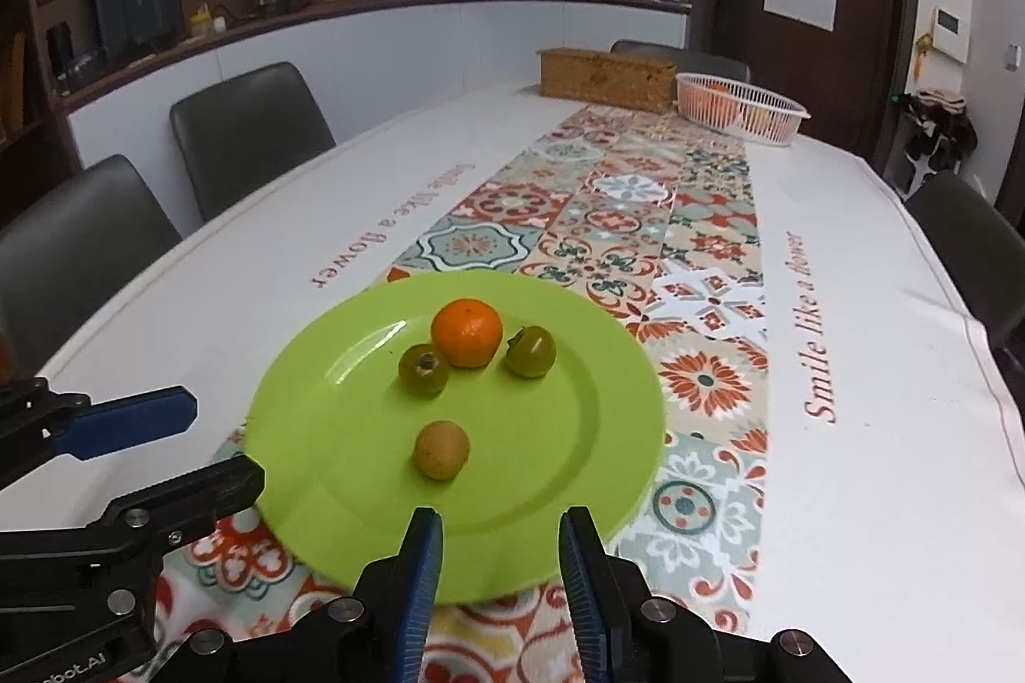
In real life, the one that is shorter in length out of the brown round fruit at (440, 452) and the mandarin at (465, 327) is the brown round fruit.
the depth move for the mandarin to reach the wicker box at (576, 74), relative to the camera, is farther
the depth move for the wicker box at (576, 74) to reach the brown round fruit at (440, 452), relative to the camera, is closer
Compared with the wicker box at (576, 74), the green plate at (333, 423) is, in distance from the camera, closer.
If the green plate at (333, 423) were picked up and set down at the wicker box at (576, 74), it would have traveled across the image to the right.
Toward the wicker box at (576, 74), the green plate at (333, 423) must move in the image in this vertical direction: up.
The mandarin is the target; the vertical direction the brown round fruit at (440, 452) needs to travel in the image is up.
